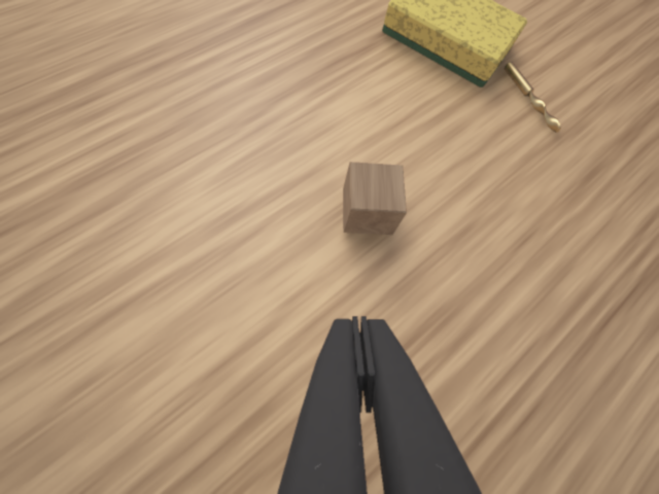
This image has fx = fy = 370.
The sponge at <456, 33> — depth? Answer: I'd say 27.8cm.
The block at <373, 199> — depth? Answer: I'd say 20.8cm.
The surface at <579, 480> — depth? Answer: I'd say 19.3cm.
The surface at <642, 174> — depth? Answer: I'd say 27.7cm.
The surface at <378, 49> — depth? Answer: I'd say 30.0cm.
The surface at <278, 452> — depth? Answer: I'd say 18.4cm.
